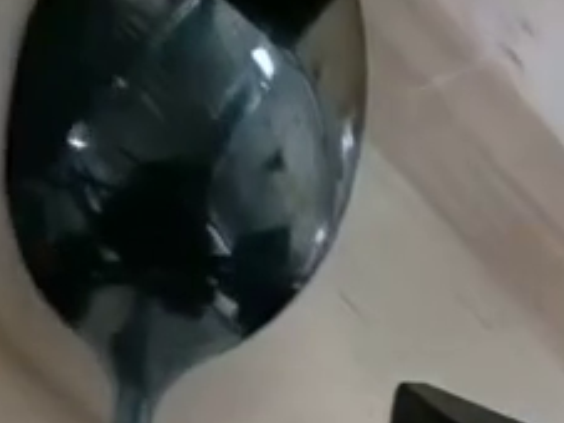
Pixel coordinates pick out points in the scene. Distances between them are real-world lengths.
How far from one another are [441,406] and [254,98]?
43 millimetres

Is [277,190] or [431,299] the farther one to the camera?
[431,299]

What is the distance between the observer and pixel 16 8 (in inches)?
4.45

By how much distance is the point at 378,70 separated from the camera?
12.2 centimetres

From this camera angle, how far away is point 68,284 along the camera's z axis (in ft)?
0.337

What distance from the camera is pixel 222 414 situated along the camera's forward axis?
0.405ft

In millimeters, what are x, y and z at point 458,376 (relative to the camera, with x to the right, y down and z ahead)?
(26, 25, 128)

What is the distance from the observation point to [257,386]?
12.4 centimetres

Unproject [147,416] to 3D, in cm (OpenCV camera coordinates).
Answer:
(-2.0, 3.1, 11.9)

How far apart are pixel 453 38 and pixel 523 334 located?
0.044 metres

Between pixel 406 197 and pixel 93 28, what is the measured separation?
0.051m

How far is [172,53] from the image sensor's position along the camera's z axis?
10.2cm

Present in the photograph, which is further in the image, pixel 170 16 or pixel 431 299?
pixel 431 299

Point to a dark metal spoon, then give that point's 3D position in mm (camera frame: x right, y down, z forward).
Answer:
[185,128], at (-12, -10, 102)

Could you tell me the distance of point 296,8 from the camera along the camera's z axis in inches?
4.20

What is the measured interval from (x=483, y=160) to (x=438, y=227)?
11mm

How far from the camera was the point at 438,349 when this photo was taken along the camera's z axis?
5.00 inches
